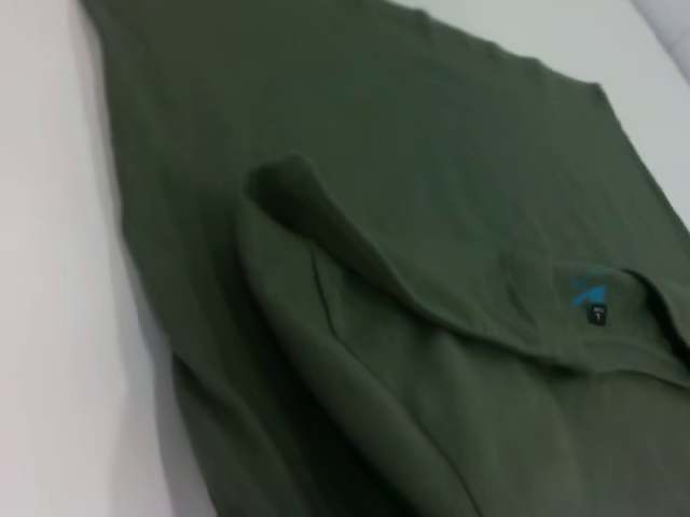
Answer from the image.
real distance the spot at pixel (x=659, y=19) to the spot at pixel (x=166, y=429) - 0.954 meters
lens-to-spot at pixel (x=166, y=429) distance - 0.209 meters
camera range to the spot at pixel (x=63, y=93) - 0.258 meters
more distant: the spot at pixel (x=659, y=19) or the spot at pixel (x=247, y=190) - the spot at pixel (x=659, y=19)
depth order the spot at pixel (x=78, y=75) vs the spot at pixel (x=521, y=201) - farther - the spot at pixel (x=521, y=201)
the spot at pixel (x=73, y=227) distance from viewpoint - 0.228 meters
